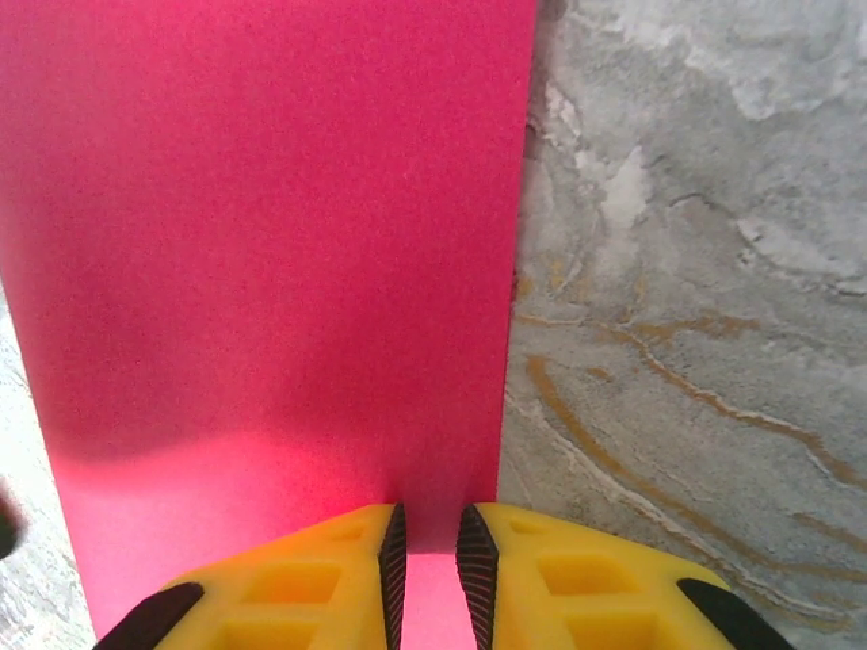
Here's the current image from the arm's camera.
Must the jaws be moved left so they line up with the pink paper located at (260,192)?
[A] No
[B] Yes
B

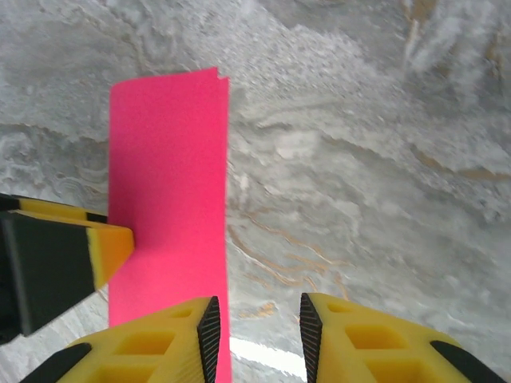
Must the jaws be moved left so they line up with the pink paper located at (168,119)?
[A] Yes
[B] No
A

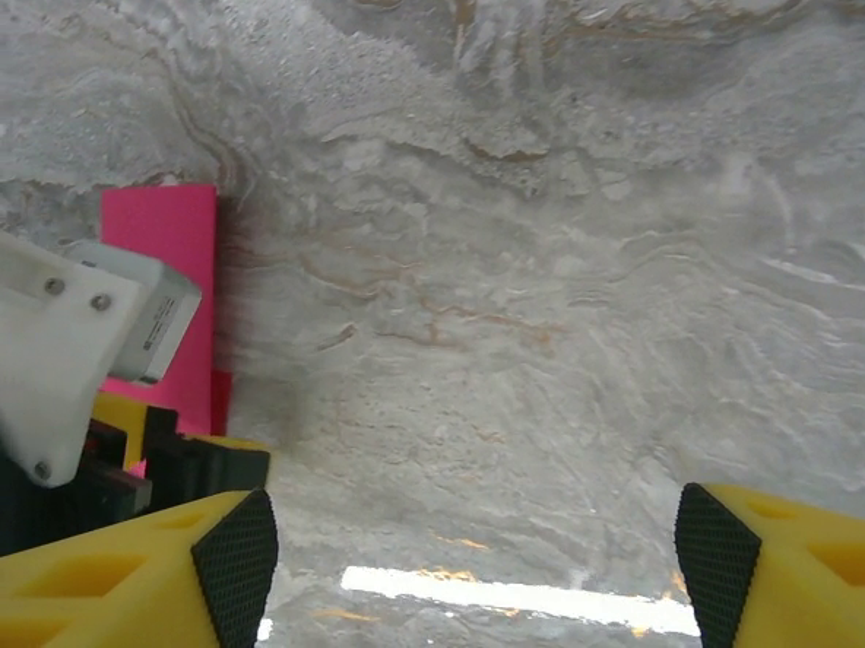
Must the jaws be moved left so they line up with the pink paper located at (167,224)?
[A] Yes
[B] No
A

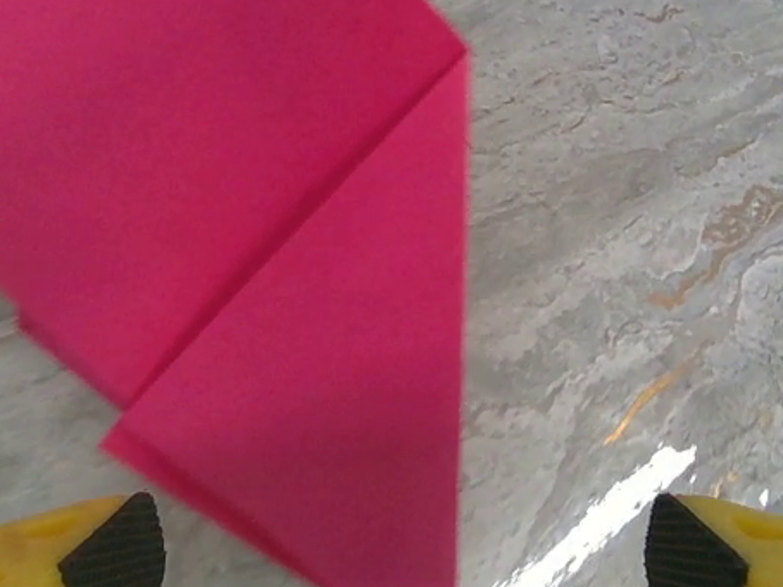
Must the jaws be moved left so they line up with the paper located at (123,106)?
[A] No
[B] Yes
B

